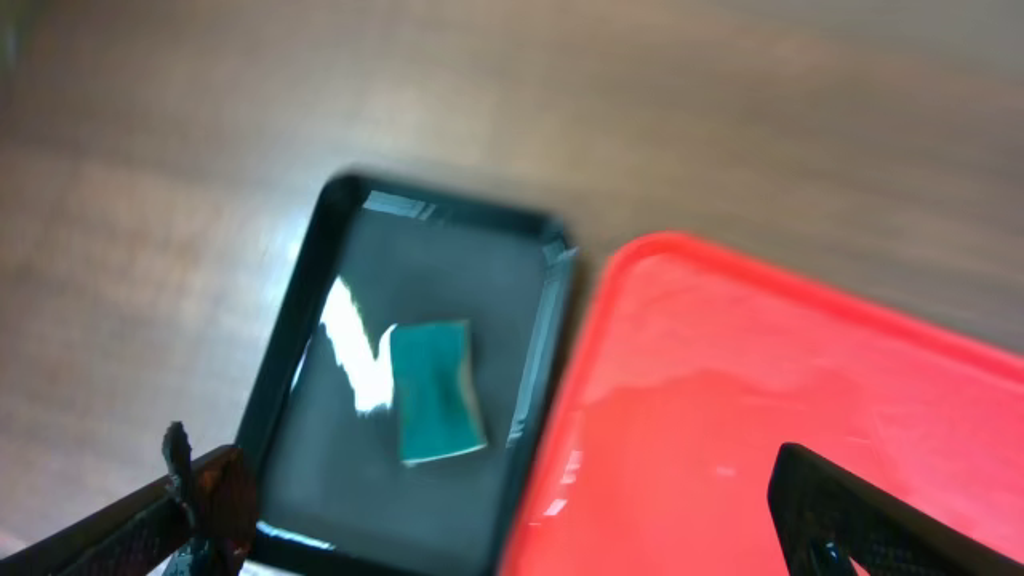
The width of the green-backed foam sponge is 5.1 cm.
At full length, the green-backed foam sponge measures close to 8.8 cm.
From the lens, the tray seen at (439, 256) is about 40.3 cm away.
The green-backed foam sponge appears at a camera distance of 34.8 cm.
